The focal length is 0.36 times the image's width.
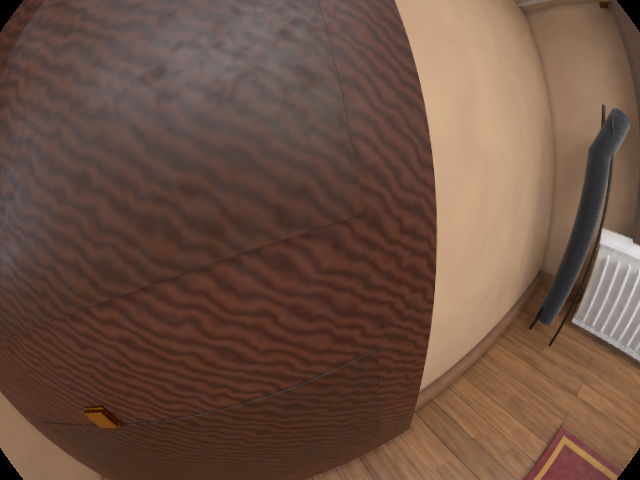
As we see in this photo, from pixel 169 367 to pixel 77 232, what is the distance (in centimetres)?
30.3

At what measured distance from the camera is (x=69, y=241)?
8.30 inches

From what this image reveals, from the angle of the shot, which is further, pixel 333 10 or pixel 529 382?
pixel 529 382

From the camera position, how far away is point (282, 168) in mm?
324

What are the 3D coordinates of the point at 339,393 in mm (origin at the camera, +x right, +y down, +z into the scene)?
(53, 420, 531)

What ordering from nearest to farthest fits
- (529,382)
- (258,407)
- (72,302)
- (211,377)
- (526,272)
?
1. (72,302)
2. (211,377)
3. (258,407)
4. (529,382)
5. (526,272)

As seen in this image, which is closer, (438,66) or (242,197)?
(242,197)

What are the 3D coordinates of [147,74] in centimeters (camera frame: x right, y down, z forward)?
(-24.8, -23.8, 20.2)

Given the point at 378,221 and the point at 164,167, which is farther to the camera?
the point at 378,221

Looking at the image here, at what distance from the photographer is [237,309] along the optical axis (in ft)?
1.189

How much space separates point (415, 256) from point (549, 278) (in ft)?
7.502

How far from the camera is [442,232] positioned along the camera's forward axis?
0.711 metres

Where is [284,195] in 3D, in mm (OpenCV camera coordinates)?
(-53, -66, 336)

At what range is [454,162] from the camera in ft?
2.138

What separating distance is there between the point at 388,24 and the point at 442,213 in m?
0.582

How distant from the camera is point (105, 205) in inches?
9.10

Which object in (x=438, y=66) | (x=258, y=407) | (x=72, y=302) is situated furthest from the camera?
(x=438, y=66)

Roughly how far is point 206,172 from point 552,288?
1.982 m

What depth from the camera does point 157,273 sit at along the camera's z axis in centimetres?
29.0

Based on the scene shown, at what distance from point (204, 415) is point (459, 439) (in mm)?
1292

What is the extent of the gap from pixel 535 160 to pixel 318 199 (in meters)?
1.624

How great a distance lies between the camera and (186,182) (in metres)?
0.276

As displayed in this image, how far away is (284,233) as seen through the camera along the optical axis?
353mm
